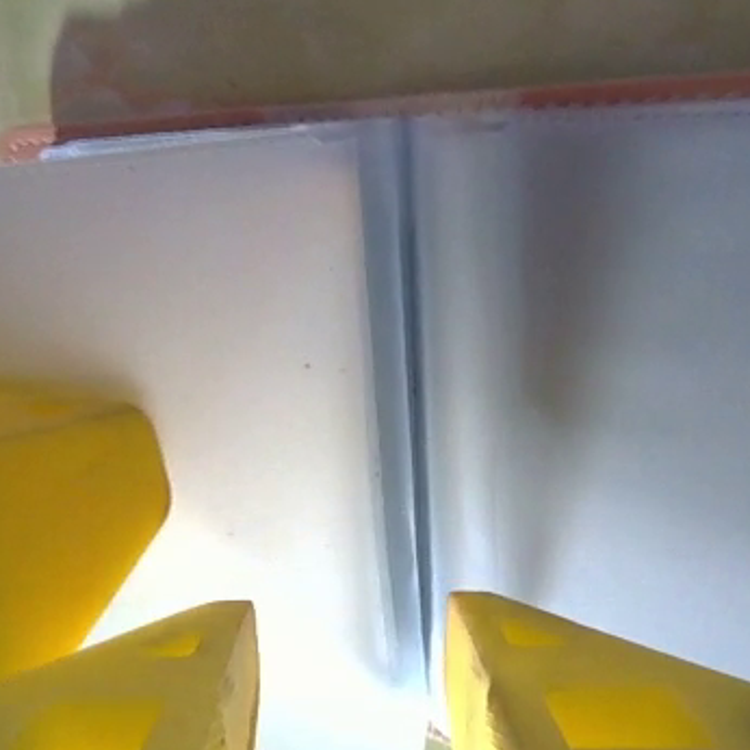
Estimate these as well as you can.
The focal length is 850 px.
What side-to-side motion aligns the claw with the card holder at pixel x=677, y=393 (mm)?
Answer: 40 millimeters right
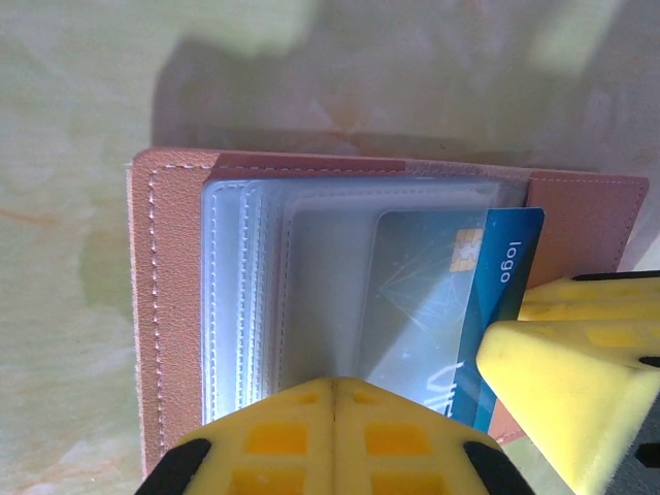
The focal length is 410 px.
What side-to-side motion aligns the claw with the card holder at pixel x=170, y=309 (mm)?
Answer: 32 millimeters left
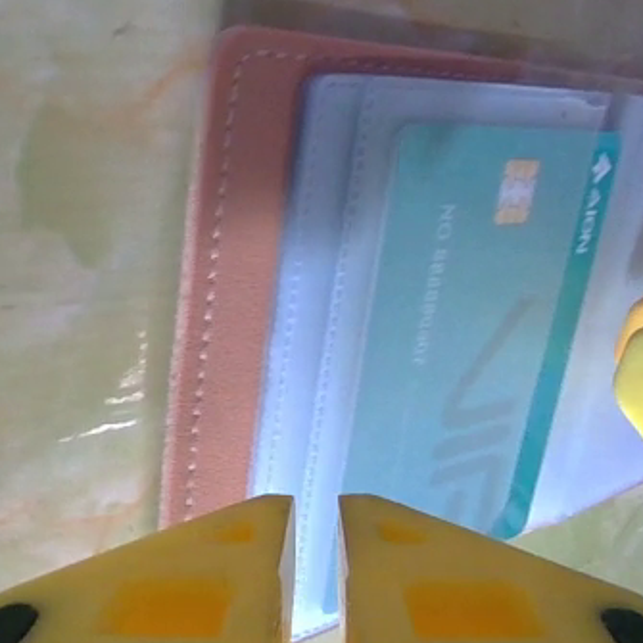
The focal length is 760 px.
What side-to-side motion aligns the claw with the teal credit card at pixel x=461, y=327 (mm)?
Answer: 24 millimeters right
